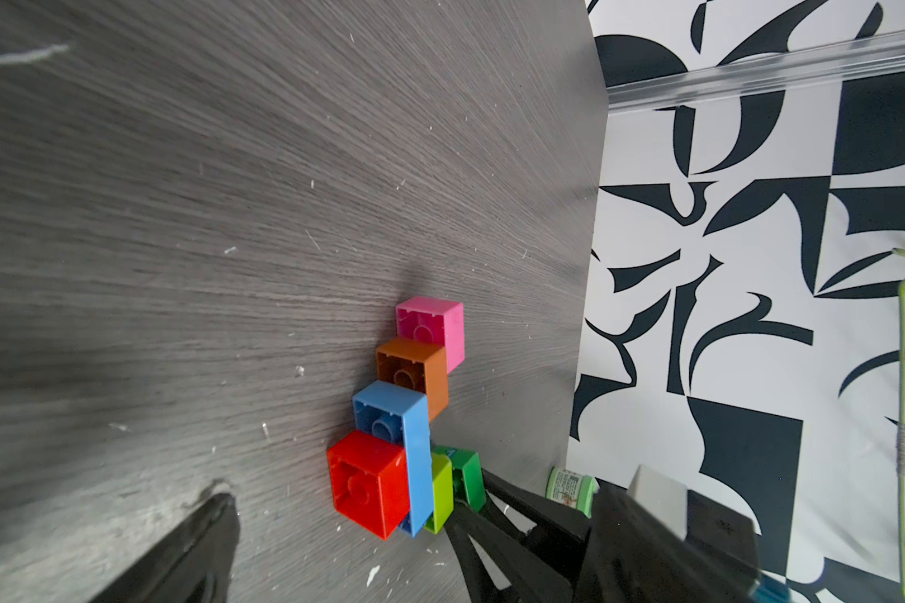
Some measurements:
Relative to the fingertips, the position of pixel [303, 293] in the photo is higher.
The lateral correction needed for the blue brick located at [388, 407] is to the left.
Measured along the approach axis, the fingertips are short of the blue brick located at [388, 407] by 6.8 cm.
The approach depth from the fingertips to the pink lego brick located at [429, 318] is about 10.3 cm.
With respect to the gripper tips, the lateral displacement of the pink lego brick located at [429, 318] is 0.9 cm to the right.
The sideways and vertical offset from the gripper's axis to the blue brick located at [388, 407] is 1.0 cm to the left and 2.7 cm down.
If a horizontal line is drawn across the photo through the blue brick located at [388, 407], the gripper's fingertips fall below it.
